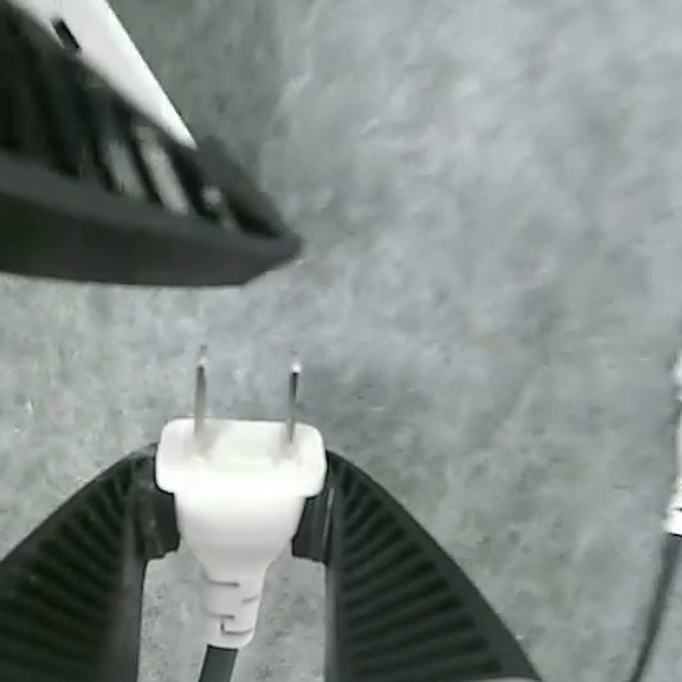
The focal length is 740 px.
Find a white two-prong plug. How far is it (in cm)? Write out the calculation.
Position in the image: (239, 477)
Edge pixels: (156, 458), (297, 524)
Apparent span = sqrt((297 - 156)^2 + (524 - 458)^2) = 156 px
Actual span ≈ 2.5 cm
Depth = focal length * actual span / apparent span = 740 * 2.5 / 156 = 11.9 cm
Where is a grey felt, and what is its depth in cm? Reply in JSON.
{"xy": [523, 153], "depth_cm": 16.9}
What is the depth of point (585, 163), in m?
0.17
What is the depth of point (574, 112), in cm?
16.9
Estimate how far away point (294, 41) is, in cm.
15.1
